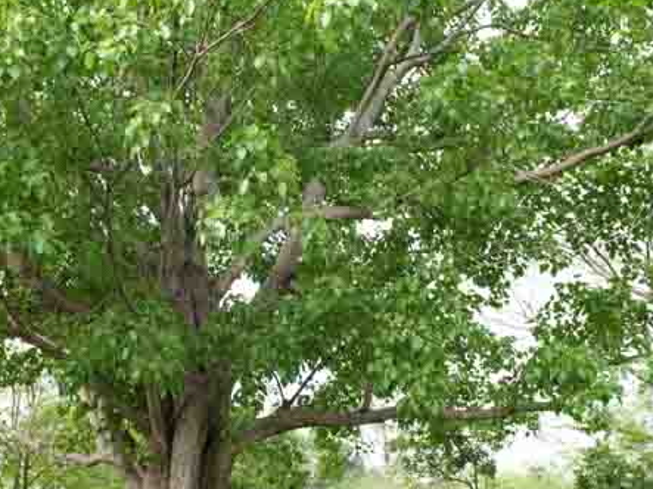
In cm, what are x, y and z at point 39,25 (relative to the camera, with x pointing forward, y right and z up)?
(851, -267, 204)

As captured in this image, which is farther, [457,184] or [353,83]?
[353,83]

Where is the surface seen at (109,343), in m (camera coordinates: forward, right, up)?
(10.42, -2.47, -1.13)

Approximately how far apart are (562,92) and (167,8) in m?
5.09

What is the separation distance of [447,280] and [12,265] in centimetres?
553

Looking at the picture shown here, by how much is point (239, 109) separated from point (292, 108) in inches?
157

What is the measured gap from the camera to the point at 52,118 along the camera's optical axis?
969cm

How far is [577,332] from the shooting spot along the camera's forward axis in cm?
1397

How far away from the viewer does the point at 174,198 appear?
39.0 feet

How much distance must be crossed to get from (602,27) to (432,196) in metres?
4.03

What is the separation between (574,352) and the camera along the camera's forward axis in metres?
11.1

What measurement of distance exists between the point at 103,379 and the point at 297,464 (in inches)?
404

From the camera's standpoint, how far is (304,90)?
1372 centimetres

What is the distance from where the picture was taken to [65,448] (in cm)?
2040

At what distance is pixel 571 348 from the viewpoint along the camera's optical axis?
11320mm

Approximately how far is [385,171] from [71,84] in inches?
200

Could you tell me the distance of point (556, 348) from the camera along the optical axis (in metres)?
11.3

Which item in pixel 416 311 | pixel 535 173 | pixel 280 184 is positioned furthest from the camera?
pixel 535 173

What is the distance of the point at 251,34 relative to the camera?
9.77 meters

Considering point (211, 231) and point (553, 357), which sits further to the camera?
point (553, 357)

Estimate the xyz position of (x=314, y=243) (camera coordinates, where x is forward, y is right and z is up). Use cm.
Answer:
(1029, -14, 1)

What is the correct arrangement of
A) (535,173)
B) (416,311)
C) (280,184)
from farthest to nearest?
(535,173) → (416,311) → (280,184)

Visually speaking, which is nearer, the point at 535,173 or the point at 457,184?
the point at 457,184
